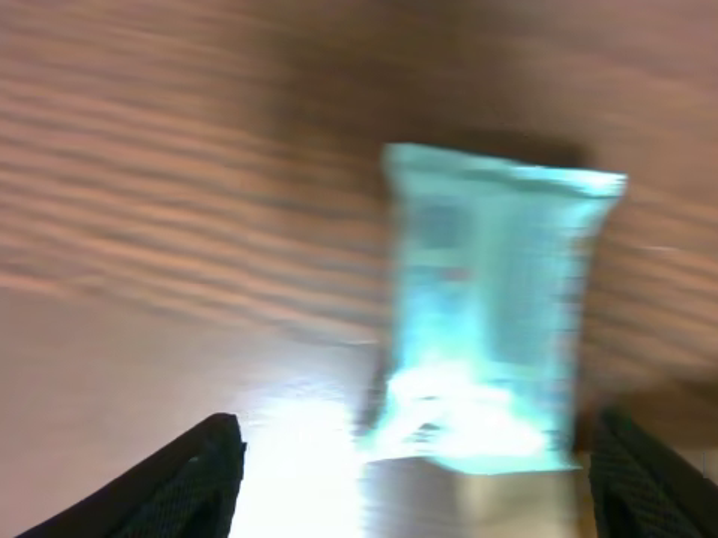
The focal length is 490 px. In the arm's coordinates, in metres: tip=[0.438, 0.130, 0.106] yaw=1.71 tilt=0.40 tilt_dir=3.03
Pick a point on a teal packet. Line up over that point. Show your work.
Teal packet: pixel (494, 313)
Where the gripper would land: (363, 329)
Offset right in the picture ≈ 0.046 m
Offset up in the picture ≈ 0.013 m
Picture right, in the arm's axes = (cos(yaw), sin(yaw)) = (cos(1.71), sin(1.71)) = (-0.139, 0.990)
Picture up, in the arm's axes = (-sin(yaw), cos(yaw)) = (-0.990, -0.139)
Move = offset right × picture right + offset up × picture up = 0.046 × (-0.139, 0.990) + 0.013 × (-0.990, -0.139) = (-0.019, 0.044) m
New position = tip + move = (0.438, 0.130) + (-0.019, 0.044) = (0.419, 0.174) m
Distance to move = √((-0.019)² + 0.044²) = 0.048 m
Already lined up (within 0.02 m)? 0.048 ≥ 0.02, so no
